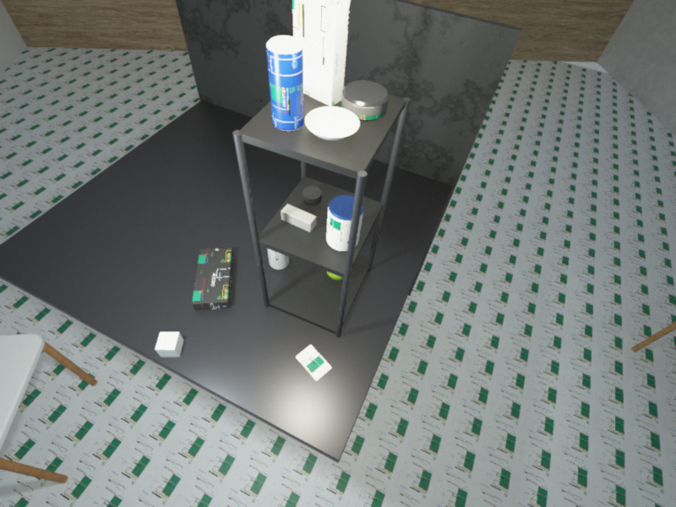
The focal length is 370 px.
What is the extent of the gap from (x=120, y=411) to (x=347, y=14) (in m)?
1.782

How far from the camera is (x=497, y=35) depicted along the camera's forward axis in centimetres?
103.0

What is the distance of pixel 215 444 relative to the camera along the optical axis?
61.81 inches

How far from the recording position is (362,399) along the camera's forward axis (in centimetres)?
92.6

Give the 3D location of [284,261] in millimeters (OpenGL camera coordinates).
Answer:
(-163, -24, -1122)

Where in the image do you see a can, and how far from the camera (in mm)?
[286,82], 556 mm

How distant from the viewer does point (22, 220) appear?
7.353 ft

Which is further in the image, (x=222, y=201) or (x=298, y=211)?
(x=222, y=201)

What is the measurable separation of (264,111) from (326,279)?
0.577 m

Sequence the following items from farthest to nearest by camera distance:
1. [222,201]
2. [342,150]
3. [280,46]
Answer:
[222,201]
[342,150]
[280,46]

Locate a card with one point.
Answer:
[313, 362]

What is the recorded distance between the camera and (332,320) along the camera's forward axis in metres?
1.038

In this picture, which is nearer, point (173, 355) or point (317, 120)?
point (317, 120)

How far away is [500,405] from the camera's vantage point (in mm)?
1748

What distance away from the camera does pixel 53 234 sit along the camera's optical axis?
1.176m

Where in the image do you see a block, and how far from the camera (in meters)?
(298, 217), 0.847 meters

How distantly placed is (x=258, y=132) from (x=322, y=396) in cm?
64.5

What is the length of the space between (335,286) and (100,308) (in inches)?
26.04

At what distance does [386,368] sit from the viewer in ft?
5.972

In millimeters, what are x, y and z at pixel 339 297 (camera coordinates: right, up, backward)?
(4, -130, -1084)
